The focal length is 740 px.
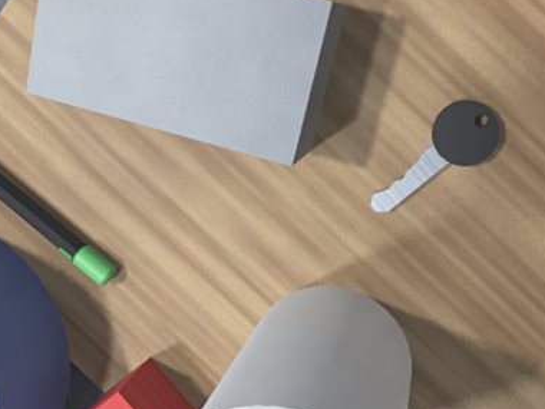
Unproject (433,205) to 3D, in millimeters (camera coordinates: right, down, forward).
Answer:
(51, 0, 236)

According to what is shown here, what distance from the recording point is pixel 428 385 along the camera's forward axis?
24.9cm

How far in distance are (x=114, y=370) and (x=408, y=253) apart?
0.118 meters

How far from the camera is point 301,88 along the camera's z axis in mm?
207

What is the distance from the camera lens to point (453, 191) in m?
0.234

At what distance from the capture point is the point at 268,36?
0.206 m

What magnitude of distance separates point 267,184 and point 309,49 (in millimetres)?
57

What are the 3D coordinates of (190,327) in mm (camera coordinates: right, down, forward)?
(-29, 44, 265)

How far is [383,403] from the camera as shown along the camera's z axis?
0.193 m

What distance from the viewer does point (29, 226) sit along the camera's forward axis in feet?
0.888

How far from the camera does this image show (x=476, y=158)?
0.227 m

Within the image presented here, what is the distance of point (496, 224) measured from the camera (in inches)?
9.17
